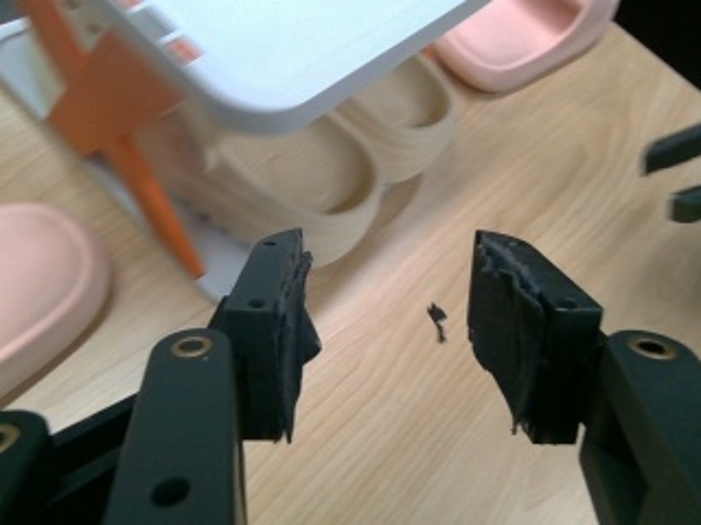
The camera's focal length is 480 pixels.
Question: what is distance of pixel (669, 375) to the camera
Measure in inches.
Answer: About 2.5 inches

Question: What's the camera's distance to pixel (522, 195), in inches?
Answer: About 15.1 inches

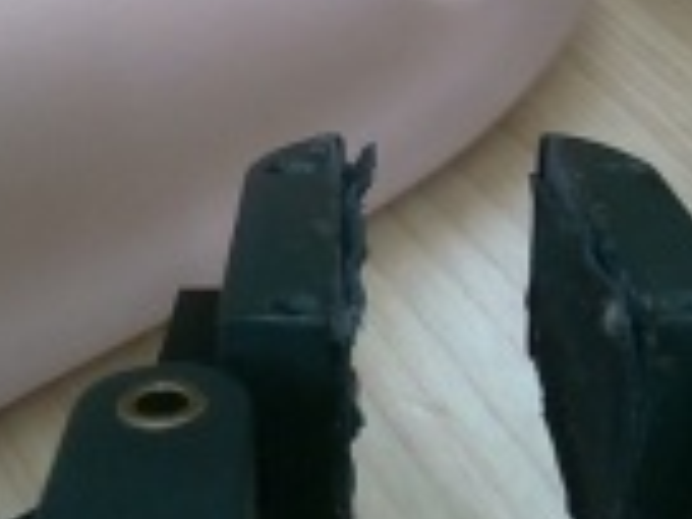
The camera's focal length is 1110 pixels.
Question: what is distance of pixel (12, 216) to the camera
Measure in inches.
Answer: About 5.7 inches

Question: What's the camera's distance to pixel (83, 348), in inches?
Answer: About 6.8 inches

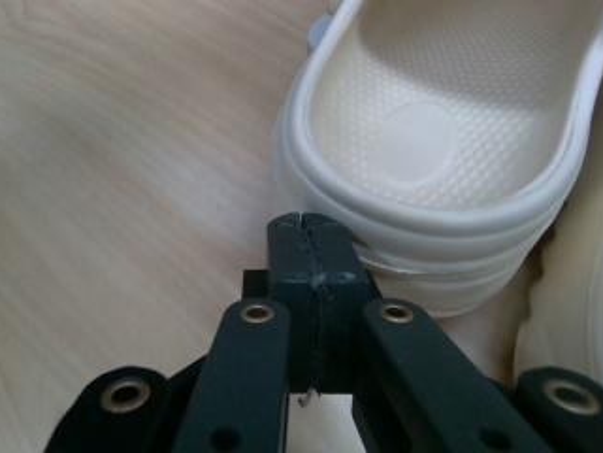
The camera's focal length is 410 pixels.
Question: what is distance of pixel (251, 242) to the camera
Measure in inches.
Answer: About 6.6 inches

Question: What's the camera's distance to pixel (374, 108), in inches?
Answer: About 5.5 inches

